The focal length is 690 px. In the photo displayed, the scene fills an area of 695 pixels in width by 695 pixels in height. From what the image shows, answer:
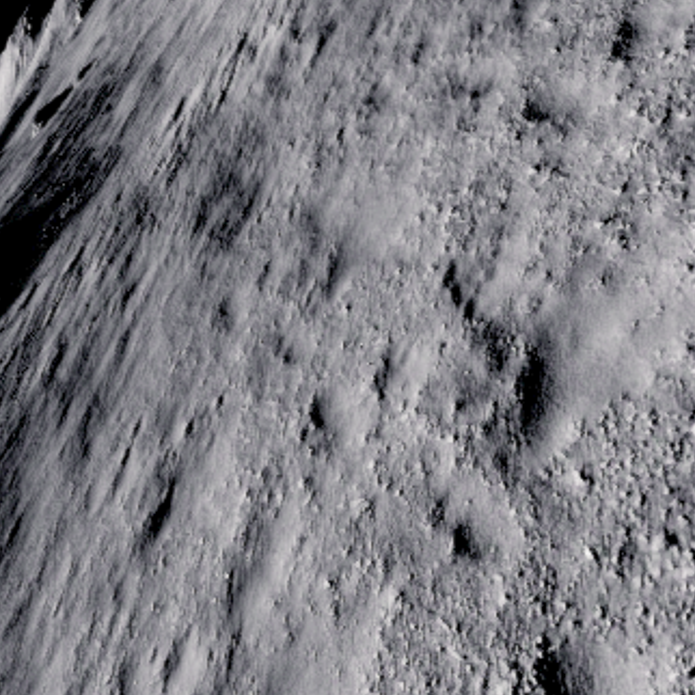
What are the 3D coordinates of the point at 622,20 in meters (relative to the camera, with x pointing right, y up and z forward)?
(2.80, 3.39, 7.57)

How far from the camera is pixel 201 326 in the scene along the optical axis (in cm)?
1173

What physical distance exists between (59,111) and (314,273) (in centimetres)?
5746

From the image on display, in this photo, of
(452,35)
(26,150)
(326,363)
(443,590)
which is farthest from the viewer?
(26,150)

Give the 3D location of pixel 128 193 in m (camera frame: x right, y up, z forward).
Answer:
(-6.72, 4.69, 20.44)

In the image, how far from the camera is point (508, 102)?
8.36m

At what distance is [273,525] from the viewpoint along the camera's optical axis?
762 centimetres

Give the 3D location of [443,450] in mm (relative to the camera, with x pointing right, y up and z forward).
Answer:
(836, -931, 6383)

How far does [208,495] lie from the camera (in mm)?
8921

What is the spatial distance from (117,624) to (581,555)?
21.5 ft

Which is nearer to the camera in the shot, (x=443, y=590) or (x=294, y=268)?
(x=443, y=590)

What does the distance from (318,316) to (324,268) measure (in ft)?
2.78

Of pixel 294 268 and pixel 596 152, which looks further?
pixel 294 268

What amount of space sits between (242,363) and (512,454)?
5134 millimetres

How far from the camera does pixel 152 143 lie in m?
21.7

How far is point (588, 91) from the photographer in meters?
7.41

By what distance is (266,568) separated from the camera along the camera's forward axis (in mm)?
7331

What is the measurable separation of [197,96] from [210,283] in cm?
1041

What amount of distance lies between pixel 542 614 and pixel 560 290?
2.78 metres

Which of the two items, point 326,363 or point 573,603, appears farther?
point 326,363

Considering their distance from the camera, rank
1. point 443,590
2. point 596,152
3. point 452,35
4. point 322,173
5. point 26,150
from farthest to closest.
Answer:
point 26,150 > point 322,173 > point 452,35 > point 596,152 > point 443,590

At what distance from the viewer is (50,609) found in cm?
1056

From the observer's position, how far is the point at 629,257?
19.6 ft
